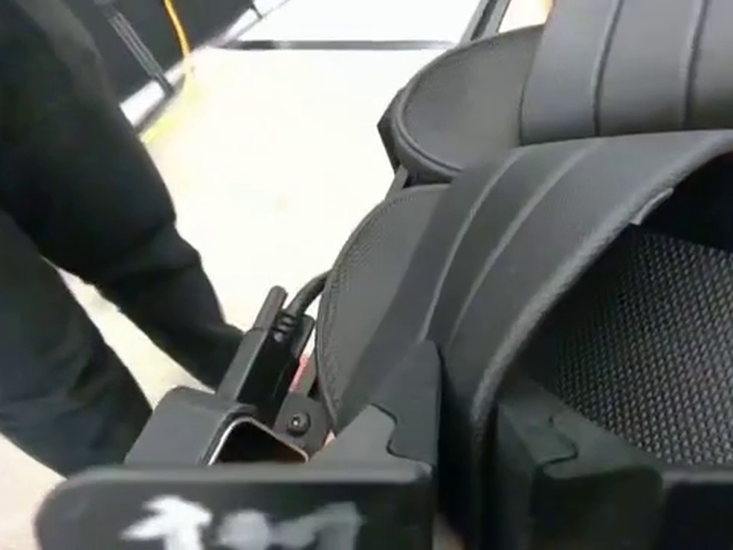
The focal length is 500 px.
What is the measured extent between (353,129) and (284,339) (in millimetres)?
1725

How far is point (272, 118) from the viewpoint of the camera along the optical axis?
202.1 centimetres

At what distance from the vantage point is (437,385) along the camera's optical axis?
0.08 m

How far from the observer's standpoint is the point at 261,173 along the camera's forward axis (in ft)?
6.01

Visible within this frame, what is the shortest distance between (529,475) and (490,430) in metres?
0.01

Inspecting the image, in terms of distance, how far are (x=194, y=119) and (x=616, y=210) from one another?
7.805ft

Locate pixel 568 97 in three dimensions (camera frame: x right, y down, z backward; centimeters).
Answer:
(6.3, -5.6, -15.0)

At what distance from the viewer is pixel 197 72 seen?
8.093ft

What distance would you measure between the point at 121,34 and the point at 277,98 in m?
0.77

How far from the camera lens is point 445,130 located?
18.4 cm

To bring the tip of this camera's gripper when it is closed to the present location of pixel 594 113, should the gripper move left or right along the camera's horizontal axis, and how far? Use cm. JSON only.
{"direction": "right", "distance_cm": 5.2}

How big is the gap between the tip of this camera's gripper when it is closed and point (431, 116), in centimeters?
11.6

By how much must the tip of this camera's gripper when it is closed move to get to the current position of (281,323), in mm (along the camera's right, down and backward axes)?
(-48, -2, -70)

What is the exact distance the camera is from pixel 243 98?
86.10 inches

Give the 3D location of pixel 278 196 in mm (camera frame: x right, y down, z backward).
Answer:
(-298, -270, -1722)

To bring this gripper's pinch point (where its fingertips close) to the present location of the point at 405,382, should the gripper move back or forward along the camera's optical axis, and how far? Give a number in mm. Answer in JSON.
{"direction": "back", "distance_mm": 27}

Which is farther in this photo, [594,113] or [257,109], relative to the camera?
[257,109]

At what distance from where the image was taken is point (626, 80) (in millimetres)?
141

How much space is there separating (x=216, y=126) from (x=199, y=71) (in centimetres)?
54.1

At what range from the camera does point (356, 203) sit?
1569 millimetres

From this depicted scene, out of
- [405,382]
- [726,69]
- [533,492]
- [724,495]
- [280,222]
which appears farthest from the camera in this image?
[280,222]

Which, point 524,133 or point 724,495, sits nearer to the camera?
point 724,495

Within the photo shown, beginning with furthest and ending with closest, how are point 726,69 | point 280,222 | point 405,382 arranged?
point 280,222, point 726,69, point 405,382

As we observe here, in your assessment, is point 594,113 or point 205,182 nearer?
point 594,113

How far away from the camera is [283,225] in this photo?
63.84 inches

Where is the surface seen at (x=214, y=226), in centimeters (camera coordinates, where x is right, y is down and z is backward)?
(-51.9, -16.5, -173.4)

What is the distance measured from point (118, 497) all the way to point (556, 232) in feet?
0.25
